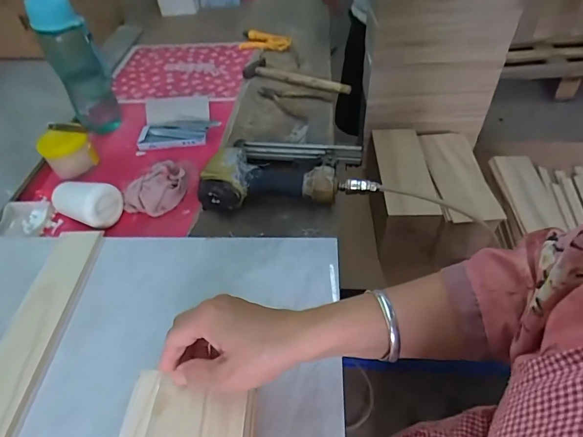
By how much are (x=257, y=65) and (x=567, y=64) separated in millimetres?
1831

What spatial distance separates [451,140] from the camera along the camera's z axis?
0.946 meters

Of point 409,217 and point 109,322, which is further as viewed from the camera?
point 409,217

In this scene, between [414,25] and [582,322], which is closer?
[582,322]

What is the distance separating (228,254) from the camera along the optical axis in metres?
0.511

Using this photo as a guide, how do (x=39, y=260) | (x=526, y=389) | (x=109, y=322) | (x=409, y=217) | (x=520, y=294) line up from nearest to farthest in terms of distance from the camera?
(x=526, y=389), (x=520, y=294), (x=109, y=322), (x=39, y=260), (x=409, y=217)

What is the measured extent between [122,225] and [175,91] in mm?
393

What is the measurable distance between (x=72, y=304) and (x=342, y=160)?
0.429 meters

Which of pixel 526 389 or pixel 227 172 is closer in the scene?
pixel 526 389

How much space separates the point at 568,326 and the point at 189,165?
579 millimetres

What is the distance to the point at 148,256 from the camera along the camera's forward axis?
52.6 cm

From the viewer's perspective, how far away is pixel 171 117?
0.764 m

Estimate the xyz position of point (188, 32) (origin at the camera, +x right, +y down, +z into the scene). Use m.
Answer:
(-0.328, -0.592, 1.247)

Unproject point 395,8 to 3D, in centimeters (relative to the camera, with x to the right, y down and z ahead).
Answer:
(19.6, -39.7, 74.2)

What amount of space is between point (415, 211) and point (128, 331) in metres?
0.524

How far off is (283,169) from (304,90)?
27.8cm

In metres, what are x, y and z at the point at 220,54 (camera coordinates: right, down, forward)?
(-0.176, -0.409, 0.977)

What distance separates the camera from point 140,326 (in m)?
0.450

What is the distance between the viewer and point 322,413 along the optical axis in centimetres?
37.7

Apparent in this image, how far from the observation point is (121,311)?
1.541ft

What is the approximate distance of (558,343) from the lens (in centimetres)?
22.9

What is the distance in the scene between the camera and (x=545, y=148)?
3.621 ft

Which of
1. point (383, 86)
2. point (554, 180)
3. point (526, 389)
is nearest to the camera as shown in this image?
point (526, 389)
